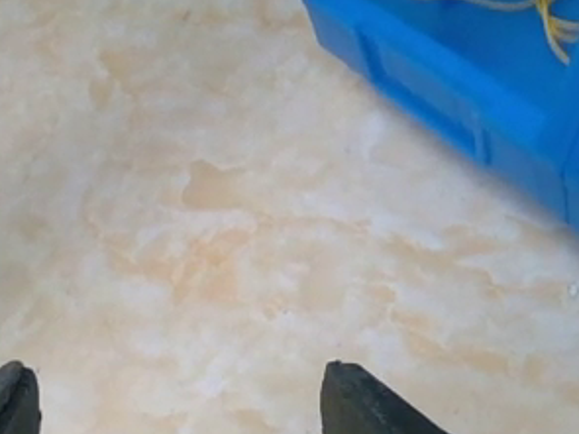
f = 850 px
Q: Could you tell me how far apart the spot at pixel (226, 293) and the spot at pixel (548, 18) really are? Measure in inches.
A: Best guess: 7.1 inches.
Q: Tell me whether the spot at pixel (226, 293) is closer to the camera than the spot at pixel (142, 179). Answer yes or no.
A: yes
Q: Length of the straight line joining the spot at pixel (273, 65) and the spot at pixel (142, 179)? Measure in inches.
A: Around 3.5 inches, point to point.
